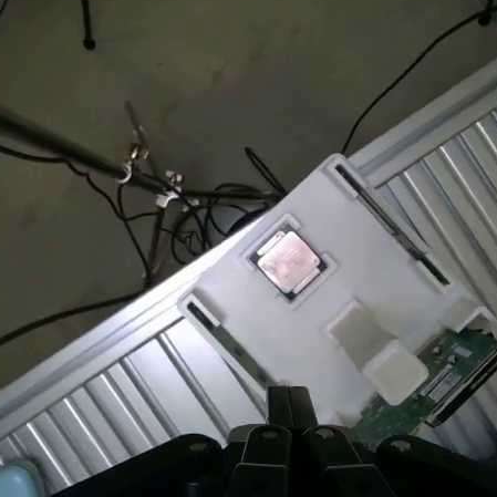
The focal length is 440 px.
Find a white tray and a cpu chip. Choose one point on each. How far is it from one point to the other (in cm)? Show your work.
White tray: pixel (257, 310), depth ~ 37.9 cm
Cpu chip: pixel (287, 263), depth ~ 36.7 cm
Difference across the image ~ 4.8 cm
Depth difference = 37.9 - 36.7 = 1.2 cm
Straight-line distance = sqrt(difference across the image**2 + depth difference**2) = sqrt(4.8**2 + 1.2**2) = 4.9 cm
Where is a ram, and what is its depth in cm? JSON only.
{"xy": [226, 343], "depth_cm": 36.4}
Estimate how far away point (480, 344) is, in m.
0.323
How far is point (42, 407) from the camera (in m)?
0.385
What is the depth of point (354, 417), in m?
0.370
